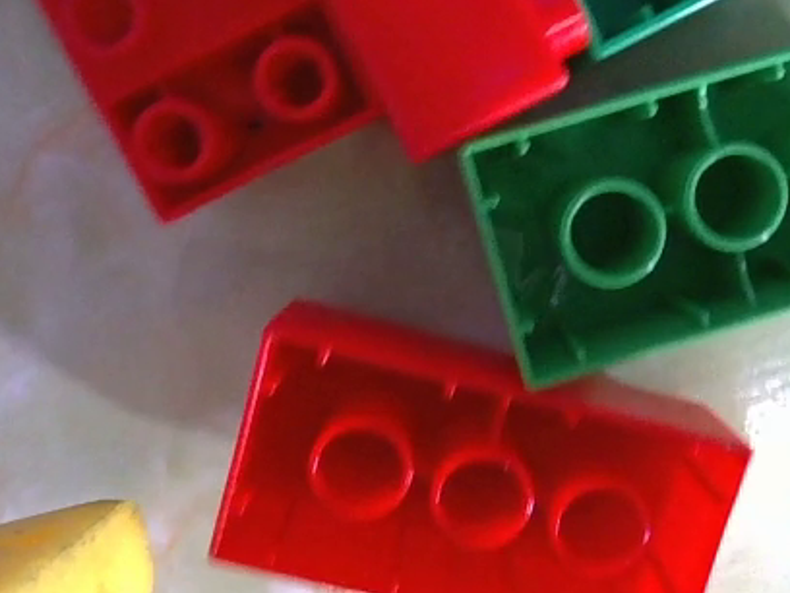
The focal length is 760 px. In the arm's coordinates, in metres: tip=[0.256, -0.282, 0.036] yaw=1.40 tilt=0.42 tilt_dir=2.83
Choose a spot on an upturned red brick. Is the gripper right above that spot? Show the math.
Upturned red brick: at (481, 481)
Where the gripper would land: (483, 482)
Offset right in the picture ≈ 0.000 m
Offset up in the picture ≈ -0.001 m
Picture right, in the arm's axes = (cos(yaw), sin(yaw)) = (cos(1.40), sin(1.40)) = (0.170, 0.985)
Picture up, in the arm's axes = (-sin(yaw), cos(yaw)) = (-0.985, 0.170)
Move = offset right × picture right + offset up × picture up = 0.000 × (0.170, 0.985) + (-0.001) × (-0.985, 0.170) = (0.001, 0.000) m
Target = tip + move = (0.256, -0.282) + (0.001, 0.000) = (0.257, -0.282) m
Length of the move = √(0.001² + 0.000²) = 0.001 m
Lined up (within 0.02 m)? 0.001 < 0.02, so yes
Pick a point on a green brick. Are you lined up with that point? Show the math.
Green brick: at (738, 194)
Where the gripper would land: (483, 482)
Offset right in the picture ≈ 0.033 m
Offset up in the picture ≈ 0.037 m
Picture right, in the arm's axes = (cos(yaw), sin(yaw)) = (cos(1.40), sin(1.40)) = (0.170, 0.985)
Picture up, in the arm's axes = (-sin(yaw), cos(yaw)) = (-0.985, 0.170)
Move = offset right × picture right + offset up × picture up = 0.033 × (0.170, 0.985) + 0.037 × (-0.985, 0.170) = (-0.031, 0.039) m
Target = tip + move = (0.256, -0.282) + (-0.031, 0.039) = (0.225, -0.243) m
Length of the move = √((-0.031)² + 0.039²) = 0.050 m
Lined up (within 0.02 m)? 0.050 ≥ 0.02, so no
